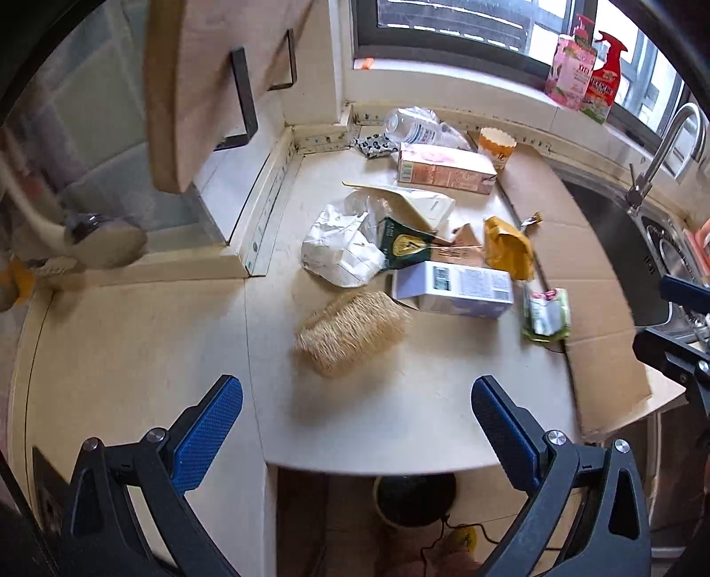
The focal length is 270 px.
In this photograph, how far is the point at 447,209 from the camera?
272 mm

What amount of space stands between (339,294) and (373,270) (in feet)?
0.16

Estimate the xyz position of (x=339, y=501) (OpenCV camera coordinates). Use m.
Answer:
(-0.044, 0.586, 0.645)

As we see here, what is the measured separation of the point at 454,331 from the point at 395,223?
11.3 centimetres

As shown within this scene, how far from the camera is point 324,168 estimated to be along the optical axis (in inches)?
14.29

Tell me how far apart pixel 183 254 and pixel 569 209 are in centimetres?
53.8

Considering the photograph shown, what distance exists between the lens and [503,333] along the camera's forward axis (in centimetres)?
23.8

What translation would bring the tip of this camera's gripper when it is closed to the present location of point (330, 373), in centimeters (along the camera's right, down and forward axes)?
(-1.8, 2.1, 7.6)

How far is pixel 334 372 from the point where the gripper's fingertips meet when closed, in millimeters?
83

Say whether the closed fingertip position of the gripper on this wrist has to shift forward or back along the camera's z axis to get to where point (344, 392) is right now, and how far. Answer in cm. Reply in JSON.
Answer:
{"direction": "forward", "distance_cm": 9.0}

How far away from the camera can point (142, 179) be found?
0.16 metres

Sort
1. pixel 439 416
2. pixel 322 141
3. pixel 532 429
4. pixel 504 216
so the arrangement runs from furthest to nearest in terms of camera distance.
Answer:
1. pixel 322 141
2. pixel 504 216
3. pixel 439 416
4. pixel 532 429

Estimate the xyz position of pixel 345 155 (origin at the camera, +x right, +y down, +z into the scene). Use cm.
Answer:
(-1.4, -22.4, 37.9)

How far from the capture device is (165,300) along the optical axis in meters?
0.27

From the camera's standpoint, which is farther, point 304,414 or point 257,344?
point 257,344

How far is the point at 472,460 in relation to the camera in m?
0.19

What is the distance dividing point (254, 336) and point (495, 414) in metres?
0.22

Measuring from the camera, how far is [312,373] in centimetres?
22.8

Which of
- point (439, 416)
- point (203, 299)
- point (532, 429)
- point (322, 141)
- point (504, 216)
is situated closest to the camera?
point (532, 429)

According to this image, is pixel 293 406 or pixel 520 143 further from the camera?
pixel 520 143

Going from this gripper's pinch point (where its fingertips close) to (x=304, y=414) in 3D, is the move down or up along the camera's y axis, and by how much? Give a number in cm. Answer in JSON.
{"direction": "down", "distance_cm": 5.9}

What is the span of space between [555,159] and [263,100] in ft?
1.87

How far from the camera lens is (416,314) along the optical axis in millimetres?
251

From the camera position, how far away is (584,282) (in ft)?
0.84

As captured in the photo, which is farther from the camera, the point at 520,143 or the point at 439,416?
the point at 520,143

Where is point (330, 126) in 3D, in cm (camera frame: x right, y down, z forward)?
(-3.7, -27.2, 36.4)

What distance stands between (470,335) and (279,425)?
18.8cm
